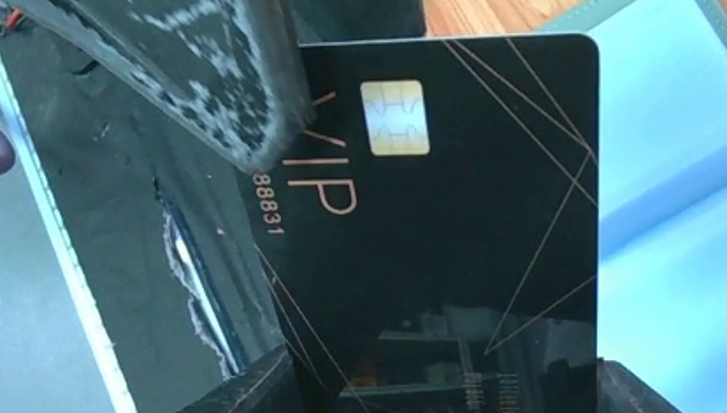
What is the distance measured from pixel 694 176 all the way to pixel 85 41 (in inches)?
7.41

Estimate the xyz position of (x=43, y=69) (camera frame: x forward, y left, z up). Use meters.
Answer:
(0.396, 0.151, 0.064)

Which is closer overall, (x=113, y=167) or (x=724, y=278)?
(x=724, y=278)

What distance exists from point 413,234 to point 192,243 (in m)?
0.24

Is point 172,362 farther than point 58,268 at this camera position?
No

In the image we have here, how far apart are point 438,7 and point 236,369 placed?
16.5 cm

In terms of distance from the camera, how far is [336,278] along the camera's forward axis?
12.0 cm

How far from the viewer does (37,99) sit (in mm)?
395

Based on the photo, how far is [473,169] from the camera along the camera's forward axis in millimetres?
106

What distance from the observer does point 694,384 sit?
21.9cm

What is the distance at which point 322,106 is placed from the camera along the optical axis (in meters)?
0.11

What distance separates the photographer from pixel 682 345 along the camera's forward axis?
223mm

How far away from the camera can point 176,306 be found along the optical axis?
33.2cm

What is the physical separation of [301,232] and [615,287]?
0.15 metres

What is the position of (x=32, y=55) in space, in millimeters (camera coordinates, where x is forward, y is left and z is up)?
(402, 158, 72)

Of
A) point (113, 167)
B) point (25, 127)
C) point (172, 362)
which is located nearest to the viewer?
point (172, 362)

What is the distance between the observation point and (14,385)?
1.228 feet

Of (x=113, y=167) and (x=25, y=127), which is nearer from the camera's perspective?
(x=113, y=167)

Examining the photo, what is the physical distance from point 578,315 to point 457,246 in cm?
2.2

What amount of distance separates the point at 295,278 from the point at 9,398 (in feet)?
1.00

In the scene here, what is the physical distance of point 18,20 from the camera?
0.40 meters

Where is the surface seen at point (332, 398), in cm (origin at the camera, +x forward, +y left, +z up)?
(13.2, 0.5, -3.4)

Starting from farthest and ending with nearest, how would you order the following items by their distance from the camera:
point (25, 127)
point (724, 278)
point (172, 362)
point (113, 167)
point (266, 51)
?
point (25, 127), point (113, 167), point (172, 362), point (724, 278), point (266, 51)
